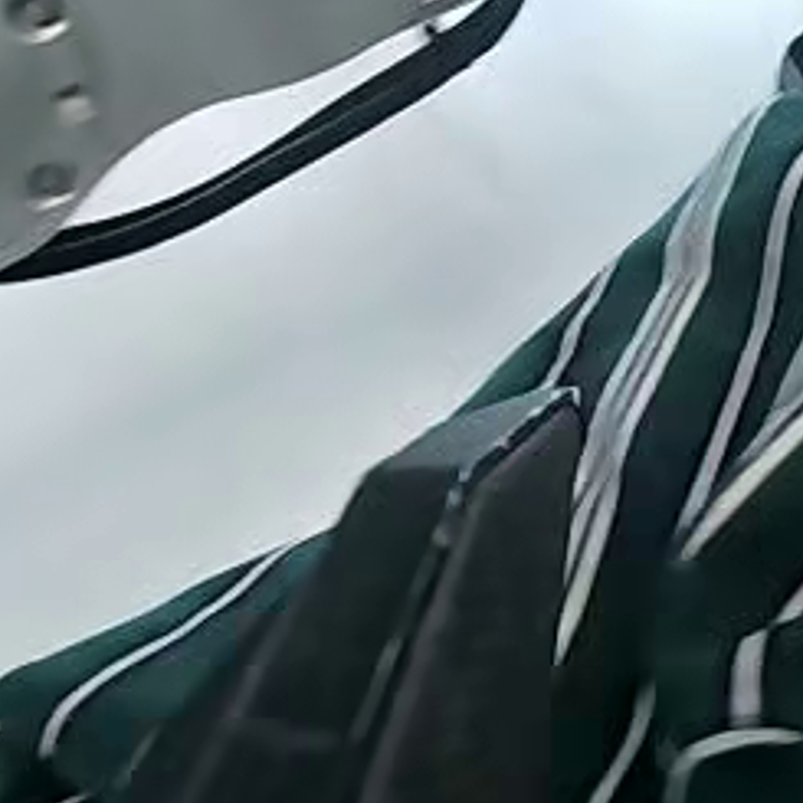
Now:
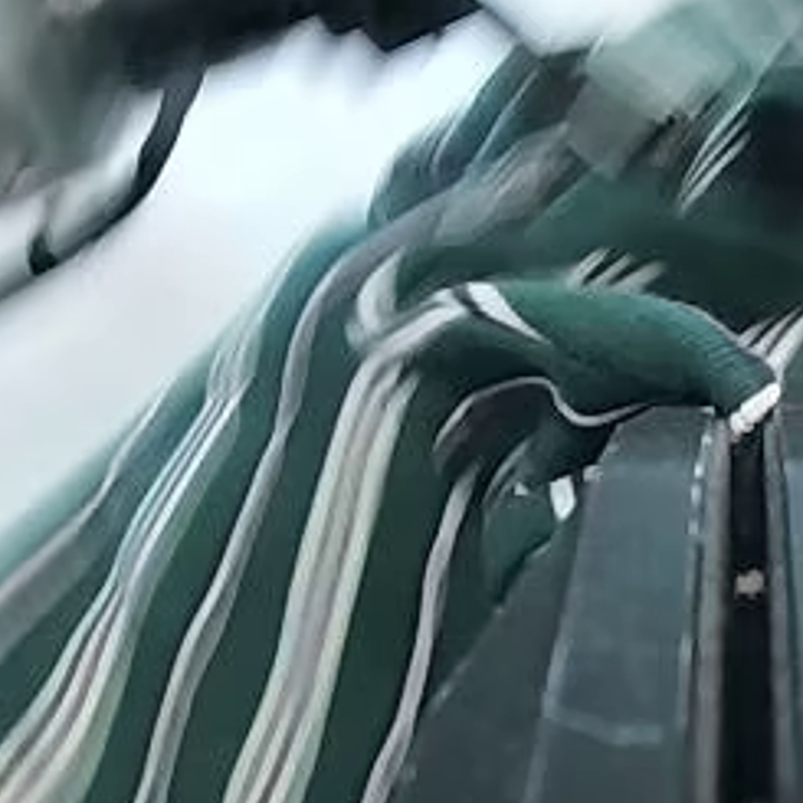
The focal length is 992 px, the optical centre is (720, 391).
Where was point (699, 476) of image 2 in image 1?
moved
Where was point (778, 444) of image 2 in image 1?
on the gripper
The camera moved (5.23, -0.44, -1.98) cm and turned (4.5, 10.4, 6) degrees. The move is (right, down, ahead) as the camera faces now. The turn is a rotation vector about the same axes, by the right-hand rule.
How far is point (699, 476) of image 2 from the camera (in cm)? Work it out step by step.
In image 1: it moved, so can't triangulate
Depth ≈ 7.7 cm
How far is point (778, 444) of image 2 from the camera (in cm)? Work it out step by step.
In image 1: it moves with the camera, so can't triangulate
Depth ≈ 8.1 cm
